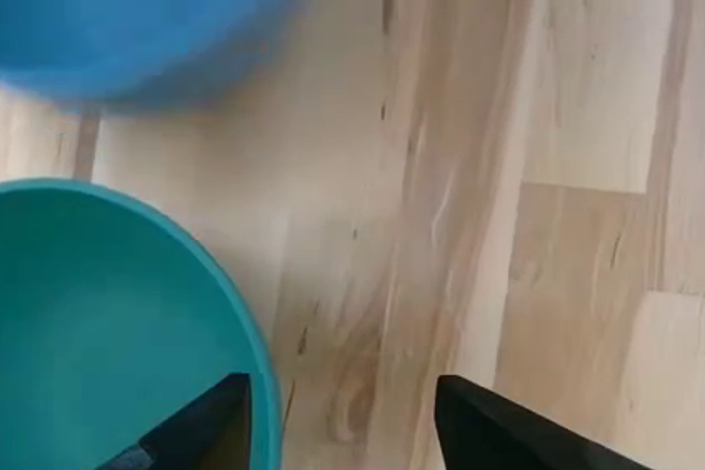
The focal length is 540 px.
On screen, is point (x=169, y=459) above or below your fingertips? below
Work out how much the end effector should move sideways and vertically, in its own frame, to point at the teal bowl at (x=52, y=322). left: 4.4 inches, down: 1.0 inches
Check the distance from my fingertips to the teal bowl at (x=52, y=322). 6.2 inches
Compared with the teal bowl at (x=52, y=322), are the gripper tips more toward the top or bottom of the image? bottom
